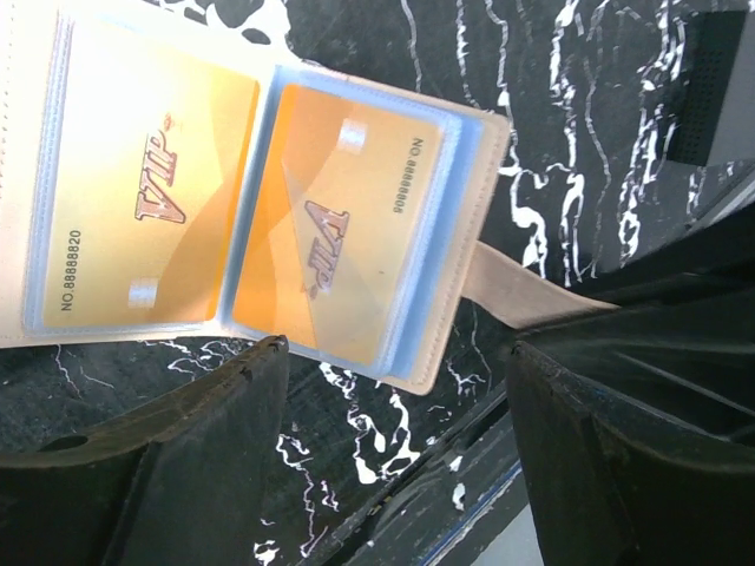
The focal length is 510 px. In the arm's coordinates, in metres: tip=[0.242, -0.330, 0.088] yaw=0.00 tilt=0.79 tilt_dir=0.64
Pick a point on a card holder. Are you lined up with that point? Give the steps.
Card holder: at (1, 236)
Spot straight below the gripper: (323, 301)
Error right in the image ≈ -0.082 m
Error up in the image ≈ 0.034 m
Image right, in the arm's axes = (cos(yaw), sin(yaw)) = (cos(0.00), sin(0.00)) = (1.000, 0.000)
Image up, in the arm's axes = (-sin(yaw), cos(yaw)) = (0.000, 1.000)
Move = error right × image right + error up × image up = -0.082 × (1.000, 0.000) + 0.034 × (0.000, 1.000) = (-0.082, 0.034) m
New position = tip + move = (0.242, -0.330) + (-0.082, 0.034) = (0.160, -0.296) m
Length of the move = √((-0.082)² + 0.034²) = 0.089 m
Lined up (within 0.02 m)? 0.089 ≥ 0.02, so no
